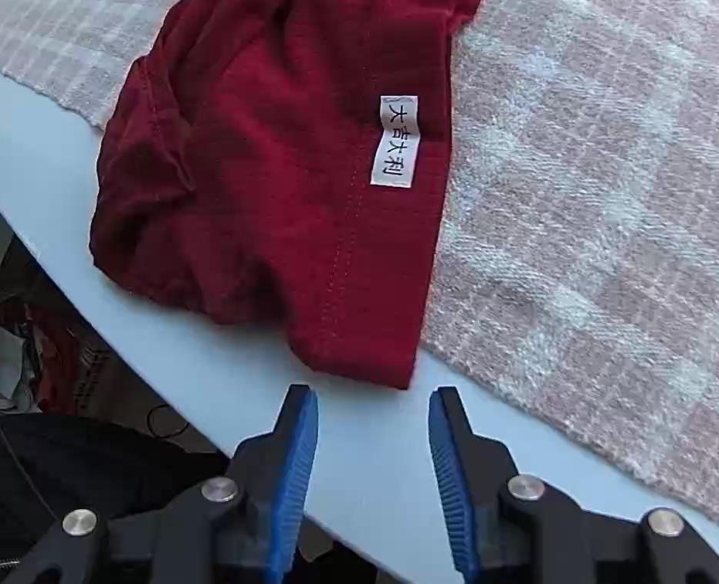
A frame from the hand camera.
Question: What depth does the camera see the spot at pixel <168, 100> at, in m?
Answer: 0.168 metres

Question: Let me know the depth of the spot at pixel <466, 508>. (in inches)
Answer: 2.9 inches

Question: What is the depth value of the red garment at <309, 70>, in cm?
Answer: 15.5 centimetres

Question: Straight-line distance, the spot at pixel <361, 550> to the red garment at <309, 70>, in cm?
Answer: 16.0 centimetres

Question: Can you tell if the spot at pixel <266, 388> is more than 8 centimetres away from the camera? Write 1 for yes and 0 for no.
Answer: 1

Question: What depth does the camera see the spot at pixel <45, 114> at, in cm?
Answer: 22.9 centimetres

